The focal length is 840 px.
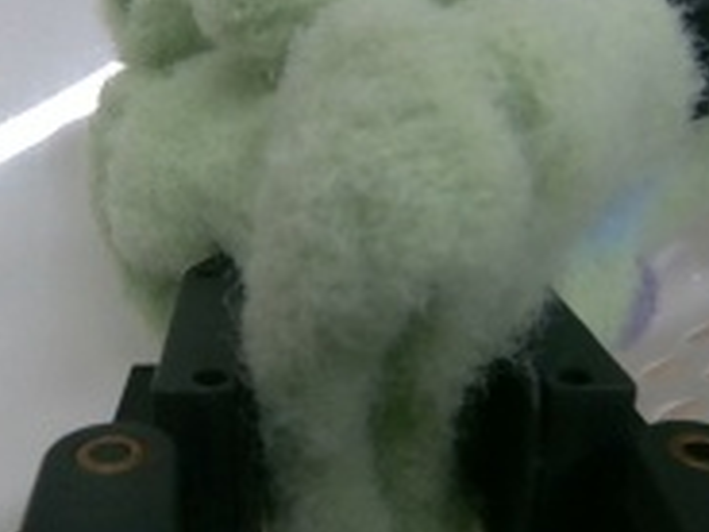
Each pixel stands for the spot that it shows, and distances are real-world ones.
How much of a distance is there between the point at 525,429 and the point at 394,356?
13 mm

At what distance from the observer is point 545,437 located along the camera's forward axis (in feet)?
0.238

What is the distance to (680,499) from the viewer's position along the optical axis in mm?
63

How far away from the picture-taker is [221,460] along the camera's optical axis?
7.5 centimetres

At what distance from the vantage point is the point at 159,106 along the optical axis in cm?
9.1

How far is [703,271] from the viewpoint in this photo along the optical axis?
210mm

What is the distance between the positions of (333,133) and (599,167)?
0.023 meters

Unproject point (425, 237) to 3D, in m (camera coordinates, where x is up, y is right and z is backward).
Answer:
(0.002, 0.006, -0.067)

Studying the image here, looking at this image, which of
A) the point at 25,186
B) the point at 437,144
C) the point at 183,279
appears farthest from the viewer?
the point at 25,186

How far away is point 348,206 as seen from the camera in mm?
68

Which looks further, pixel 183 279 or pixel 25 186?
pixel 25 186

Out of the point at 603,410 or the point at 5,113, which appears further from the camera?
the point at 5,113

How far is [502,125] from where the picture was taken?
0.069 m

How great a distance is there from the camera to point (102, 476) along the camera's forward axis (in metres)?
0.064

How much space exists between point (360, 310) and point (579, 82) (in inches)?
1.03

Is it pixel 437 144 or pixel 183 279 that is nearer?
pixel 437 144

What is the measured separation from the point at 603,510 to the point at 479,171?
0.032 m

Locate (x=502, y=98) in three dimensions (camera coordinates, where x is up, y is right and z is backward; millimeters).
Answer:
(14, 12, -70)

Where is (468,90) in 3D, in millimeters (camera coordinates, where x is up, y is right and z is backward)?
(14, 9, -68)

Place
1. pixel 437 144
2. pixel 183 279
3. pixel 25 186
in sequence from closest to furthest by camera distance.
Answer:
pixel 437 144 < pixel 183 279 < pixel 25 186

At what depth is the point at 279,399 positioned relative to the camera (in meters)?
0.077

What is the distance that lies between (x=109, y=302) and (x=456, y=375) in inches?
3.38
